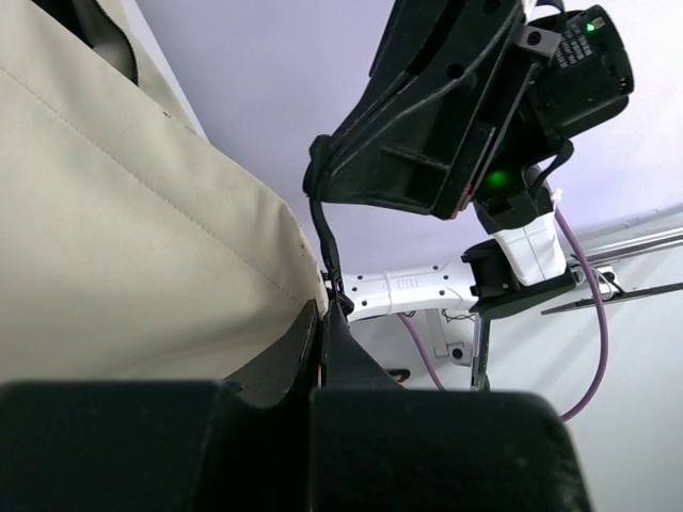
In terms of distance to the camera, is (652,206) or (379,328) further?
(379,328)

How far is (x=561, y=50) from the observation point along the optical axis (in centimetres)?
23.1

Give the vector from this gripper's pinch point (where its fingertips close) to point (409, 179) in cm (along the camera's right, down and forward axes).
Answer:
(3.9, -5.6, 5.1)

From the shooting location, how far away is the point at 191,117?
2.109 ft

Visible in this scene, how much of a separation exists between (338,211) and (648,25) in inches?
22.20

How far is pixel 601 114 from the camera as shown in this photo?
240mm

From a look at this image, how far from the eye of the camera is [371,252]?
2.877ft

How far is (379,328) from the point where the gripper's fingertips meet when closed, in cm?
101.1

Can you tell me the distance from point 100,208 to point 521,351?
122.0 centimetres

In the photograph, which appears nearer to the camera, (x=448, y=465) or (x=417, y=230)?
(x=448, y=465)

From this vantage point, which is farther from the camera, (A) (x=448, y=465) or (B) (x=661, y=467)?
(B) (x=661, y=467)

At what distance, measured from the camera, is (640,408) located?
1318mm

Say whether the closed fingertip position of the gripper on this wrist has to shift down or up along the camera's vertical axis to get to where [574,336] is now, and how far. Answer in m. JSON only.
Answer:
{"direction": "down", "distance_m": 0.195}

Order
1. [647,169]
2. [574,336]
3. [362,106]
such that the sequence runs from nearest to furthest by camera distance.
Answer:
[362,106]
[647,169]
[574,336]

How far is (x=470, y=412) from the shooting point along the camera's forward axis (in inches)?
1.26

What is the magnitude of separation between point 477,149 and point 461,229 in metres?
0.671

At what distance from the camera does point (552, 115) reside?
24.7 centimetres

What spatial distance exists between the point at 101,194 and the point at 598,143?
2.720 feet

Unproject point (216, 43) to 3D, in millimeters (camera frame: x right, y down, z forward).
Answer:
(-185, -323, 620)

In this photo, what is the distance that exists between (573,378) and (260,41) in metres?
1.228

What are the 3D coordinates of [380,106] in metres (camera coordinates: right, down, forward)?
(0.016, -0.061, 0.168)

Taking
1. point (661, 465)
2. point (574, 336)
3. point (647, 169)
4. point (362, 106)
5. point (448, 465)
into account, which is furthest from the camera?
point (661, 465)

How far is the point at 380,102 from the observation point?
6.61 inches

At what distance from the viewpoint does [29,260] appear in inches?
5.30

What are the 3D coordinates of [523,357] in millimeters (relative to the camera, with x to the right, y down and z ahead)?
(524, 283, 1185)

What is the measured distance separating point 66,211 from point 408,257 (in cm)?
78.7

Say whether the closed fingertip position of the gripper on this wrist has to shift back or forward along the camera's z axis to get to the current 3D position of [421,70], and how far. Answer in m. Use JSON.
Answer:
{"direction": "forward", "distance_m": 0.027}
